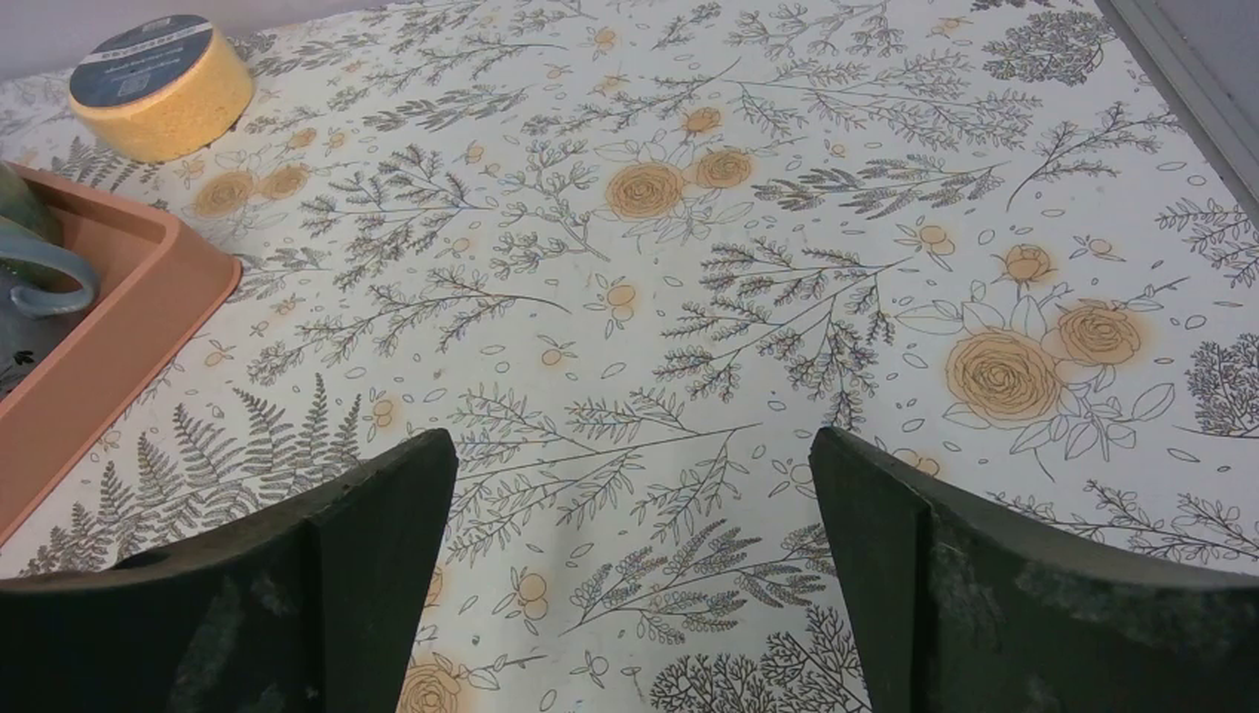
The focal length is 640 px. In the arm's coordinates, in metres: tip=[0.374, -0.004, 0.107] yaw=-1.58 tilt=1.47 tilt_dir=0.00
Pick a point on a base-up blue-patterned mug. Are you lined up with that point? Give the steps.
Base-up blue-patterned mug: pixel (40, 315)
Where the gripper would land if it went straight down: (683, 563)
Gap right in the picture: about -0.283 m
Gap up in the picture: about 0.113 m
Picture right, in the arm's axes = (cos(yaw), sin(yaw)) = (cos(-1.58), sin(-1.58)) = (-0.009, -1.000)
Picture up, in the arm's axes = (-sin(yaw), cos(yaw)) = (1.000, -0.009)
Move = gap right * picture right + gap up * picture up = -0.283 * (-0.009, -1.000) + 0.113 * (1.000, -0.009) = (0.116, 0.282) m
Goal = tip + move = (0.374, -0.004) + (0.116, 0.282) = (0.490, 0.278) m
Length of the move = sqrt(0.116^2 + 0.282^2) = 0.305 m
Lined up (within 0.02 m)? 0.305 >= 0.02, so no
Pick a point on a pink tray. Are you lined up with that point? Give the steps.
Pink tray: pixel (168, 278)
Where the gripper would land if it went straight down: (683, 563)
Gap right in the picture: about -0.242 m
Gap up in the picture: about 0.142 m
Picture right, in the arm's axes = (cos(yaw), sin(yaw)) = (cos(-1.58), sin(-1.58)) = (-0.009, -1.000)
Picture up, in the arm's axes = (-sin(yaw), cos(yaw)) = (1.000, -0.009)
Move = gap right * picture right + gap up * picture up = -0.242 * (-0.009, -1.000) + 0.142 * (1.000, -0.009) = (0.144, 0.241) m
Goal = tip + move = (0.374, -0.004) + (0.144, 0.241) = (0.518, 0.237) m
Length of the move = sqrt(0.144^2 + 0.241^2) = 0.281 m
Lined up (within 0.02 m)? 0.281 >= 0.02, so no
